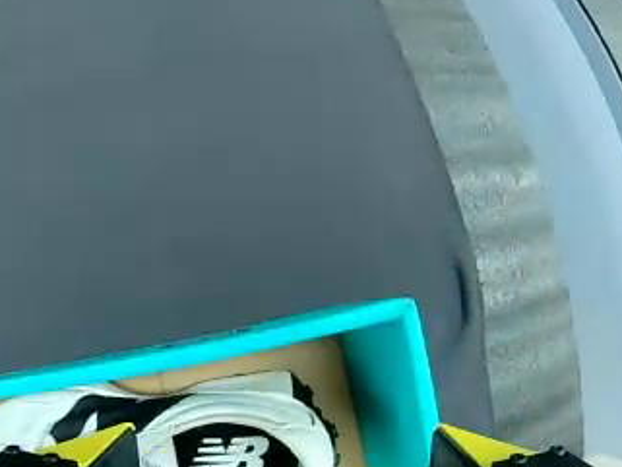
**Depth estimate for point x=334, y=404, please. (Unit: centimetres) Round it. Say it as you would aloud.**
thirty-one centimetres

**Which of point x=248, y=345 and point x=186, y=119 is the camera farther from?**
point x=186, y=119

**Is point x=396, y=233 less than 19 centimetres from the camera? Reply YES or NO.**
NO

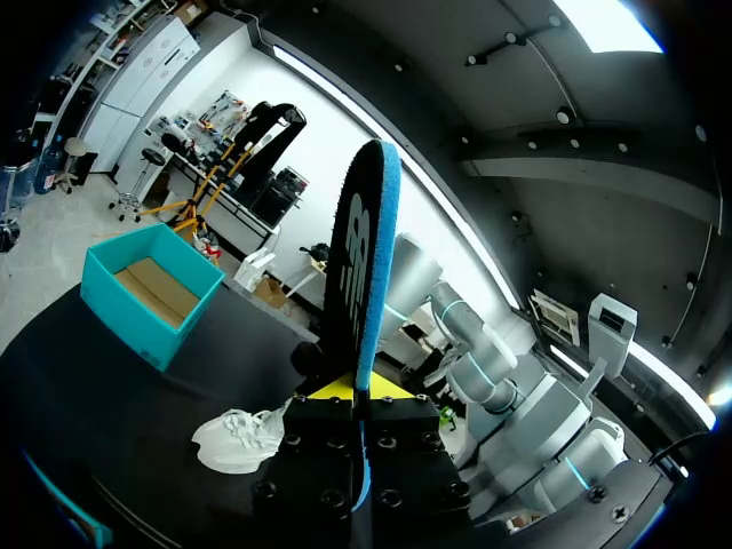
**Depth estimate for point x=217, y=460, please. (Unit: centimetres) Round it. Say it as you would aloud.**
twenty-three centimetres

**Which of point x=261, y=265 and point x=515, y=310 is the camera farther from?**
point x=515, y=310

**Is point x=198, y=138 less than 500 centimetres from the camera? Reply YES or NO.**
YES

